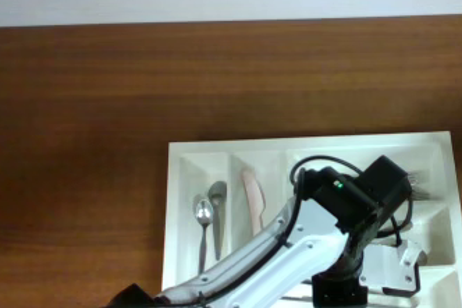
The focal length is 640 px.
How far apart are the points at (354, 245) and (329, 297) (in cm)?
14.4
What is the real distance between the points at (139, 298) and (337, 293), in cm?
31.6
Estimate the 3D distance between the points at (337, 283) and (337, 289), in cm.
1.8
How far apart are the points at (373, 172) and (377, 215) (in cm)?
7.3
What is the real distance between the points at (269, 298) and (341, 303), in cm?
23.2
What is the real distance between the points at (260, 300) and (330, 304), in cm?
24.4
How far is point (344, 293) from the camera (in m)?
0.735
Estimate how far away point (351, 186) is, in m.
0.595
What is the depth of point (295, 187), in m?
0.611
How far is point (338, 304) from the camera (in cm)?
72.9
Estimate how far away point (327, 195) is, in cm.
57.8
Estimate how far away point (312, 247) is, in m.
0.538
